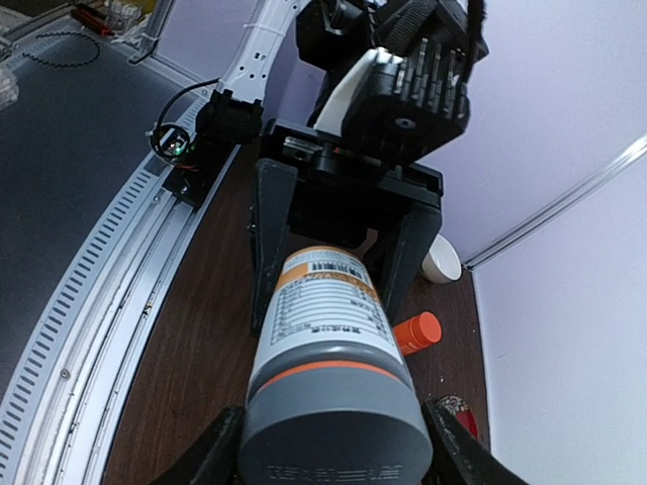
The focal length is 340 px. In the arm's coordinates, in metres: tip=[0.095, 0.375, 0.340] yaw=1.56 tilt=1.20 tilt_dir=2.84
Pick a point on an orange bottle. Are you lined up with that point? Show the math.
Orange bottle: at (417, 333)
Spot straight below the gripper: (334, 423)
Offset right in the image ≈ 0.324 m
Offset up in the image ≈ 0.189 m
Image right, in the arm's axes = (cos(yaw), sin(yaw)) = (cos(1.56), sin(1.56)) = (0.011, 1.000)
Image up, in the arm's axes = (-sin(yaw), cos(yaw)) = (-1.000, 0.011)
Move = offset right × image right + offset up × image up = 0.324 × (0.011, 1.000) + 0.189 × (-1.000, 0.011) = (-0.185, 0.326) m
Goal = tip + move = (0.095, 0.375) + (-0.185, 0.326) = (-0.090, 0.701) m
Distance to move = √((-0.185)² + 0.326²) = 0.375 m
Lined up (within 0.02 m)? 0.375 ≥ 0.02, so no
